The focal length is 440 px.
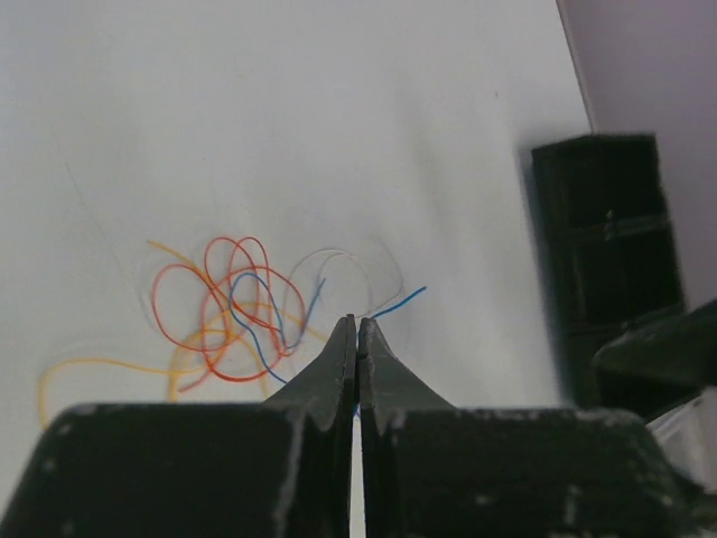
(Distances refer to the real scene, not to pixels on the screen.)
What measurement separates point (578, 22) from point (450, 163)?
404mm

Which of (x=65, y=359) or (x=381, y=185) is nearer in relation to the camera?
(x=65, y=359)

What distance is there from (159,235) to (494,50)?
0.48 m

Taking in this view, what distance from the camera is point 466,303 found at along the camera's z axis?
0.53m

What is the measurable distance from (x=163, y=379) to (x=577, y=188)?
0.57 m

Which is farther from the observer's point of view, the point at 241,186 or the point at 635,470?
the point at 241,186

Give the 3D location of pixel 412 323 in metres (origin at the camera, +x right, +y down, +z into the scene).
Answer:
(0.056, 0.057, 0.490)

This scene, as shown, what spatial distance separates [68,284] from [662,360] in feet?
1.36

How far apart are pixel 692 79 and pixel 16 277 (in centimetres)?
81.4

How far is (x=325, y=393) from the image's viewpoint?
0.269 ft

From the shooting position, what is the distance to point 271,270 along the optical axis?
0.42 metres

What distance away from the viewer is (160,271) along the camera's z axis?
38.1 cm

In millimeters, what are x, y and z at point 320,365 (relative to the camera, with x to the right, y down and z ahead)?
(-9, 21, 99)

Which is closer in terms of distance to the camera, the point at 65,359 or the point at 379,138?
the point at 65,359

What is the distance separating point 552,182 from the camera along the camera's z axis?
552mm

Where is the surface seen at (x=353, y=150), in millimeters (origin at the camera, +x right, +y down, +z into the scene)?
(-10, -132, 475)

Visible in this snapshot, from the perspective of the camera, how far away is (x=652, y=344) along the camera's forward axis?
0.710ft

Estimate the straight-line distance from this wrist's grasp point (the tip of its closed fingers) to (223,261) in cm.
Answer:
28.7

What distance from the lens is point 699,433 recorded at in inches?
27.91

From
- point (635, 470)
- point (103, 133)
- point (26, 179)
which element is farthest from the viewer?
point (103, 133)

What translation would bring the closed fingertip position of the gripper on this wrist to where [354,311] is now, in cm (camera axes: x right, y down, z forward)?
(-0.6, 2.3, 31.1)

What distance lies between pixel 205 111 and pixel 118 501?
434 millimetres

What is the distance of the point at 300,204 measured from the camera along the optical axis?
1.453 ft

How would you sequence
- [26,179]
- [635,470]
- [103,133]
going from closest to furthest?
[635,470] → [26,179] → [103,133]

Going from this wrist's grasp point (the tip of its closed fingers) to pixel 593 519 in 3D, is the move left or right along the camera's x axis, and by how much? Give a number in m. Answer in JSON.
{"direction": "right", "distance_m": 0.018}

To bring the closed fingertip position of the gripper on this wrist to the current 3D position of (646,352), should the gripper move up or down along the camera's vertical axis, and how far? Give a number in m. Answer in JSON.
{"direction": "down", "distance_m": 0.023}

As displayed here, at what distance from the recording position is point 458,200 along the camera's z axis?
1.745 feet
